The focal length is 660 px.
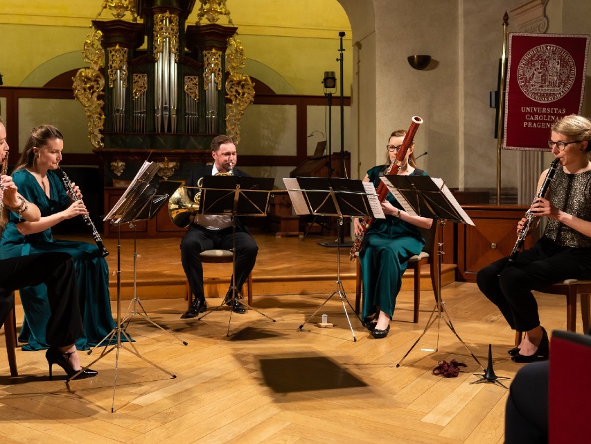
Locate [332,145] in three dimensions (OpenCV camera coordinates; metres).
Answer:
(0.61, -1.28, 11.09)

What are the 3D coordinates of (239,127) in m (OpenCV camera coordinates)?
(-0.86, -1.45, 10.08)

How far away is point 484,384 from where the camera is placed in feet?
10.2

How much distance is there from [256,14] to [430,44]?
4.99 m

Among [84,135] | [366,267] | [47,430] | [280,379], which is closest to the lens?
[47,430]

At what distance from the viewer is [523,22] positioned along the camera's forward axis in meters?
6.30

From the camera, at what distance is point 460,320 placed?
14.6 ft

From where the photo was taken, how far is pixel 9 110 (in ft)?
31.8

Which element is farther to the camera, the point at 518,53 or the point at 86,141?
the point at 86,141

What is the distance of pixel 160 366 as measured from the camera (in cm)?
328

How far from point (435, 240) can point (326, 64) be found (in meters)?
7.15

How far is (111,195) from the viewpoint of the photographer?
26.9 feet

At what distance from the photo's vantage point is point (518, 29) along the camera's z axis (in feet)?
21.0

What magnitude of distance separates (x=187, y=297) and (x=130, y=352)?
107 cm

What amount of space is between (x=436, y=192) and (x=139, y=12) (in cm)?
683

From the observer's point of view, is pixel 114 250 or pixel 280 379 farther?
pixel 114 250

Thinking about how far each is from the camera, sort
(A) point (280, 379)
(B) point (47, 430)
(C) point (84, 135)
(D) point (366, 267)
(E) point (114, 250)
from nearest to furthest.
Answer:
(B) point (47, 430) < (A) point (280, 379) < (D) point (366, 267) < (E) point (114, 250) < (C) point (84, 135)

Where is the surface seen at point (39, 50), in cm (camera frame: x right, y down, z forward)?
(-397, -266, 998)

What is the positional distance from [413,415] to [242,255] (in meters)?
1.99

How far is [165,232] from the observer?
8232 millimetres

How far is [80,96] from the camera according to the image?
8451 millimetres

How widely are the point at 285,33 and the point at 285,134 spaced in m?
1.70

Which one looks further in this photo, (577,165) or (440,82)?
(440,82)
